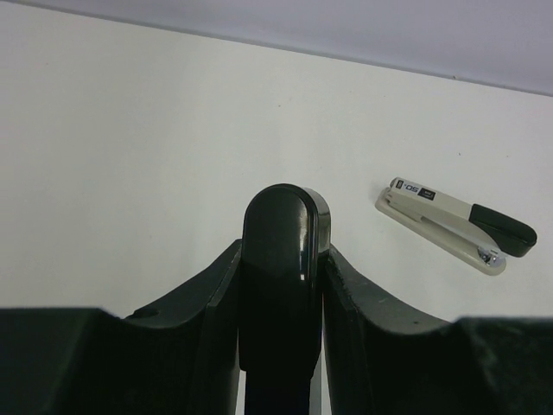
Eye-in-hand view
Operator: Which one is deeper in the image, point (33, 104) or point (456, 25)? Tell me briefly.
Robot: That's point (456, 25).
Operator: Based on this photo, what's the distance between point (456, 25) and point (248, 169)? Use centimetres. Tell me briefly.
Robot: Best guess: 40.2 cm.
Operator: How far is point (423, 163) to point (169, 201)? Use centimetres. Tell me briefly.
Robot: Looks like 31.3 cm.
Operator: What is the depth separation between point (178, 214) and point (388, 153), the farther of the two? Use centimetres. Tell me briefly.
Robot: It's 9.5 cm deeper.
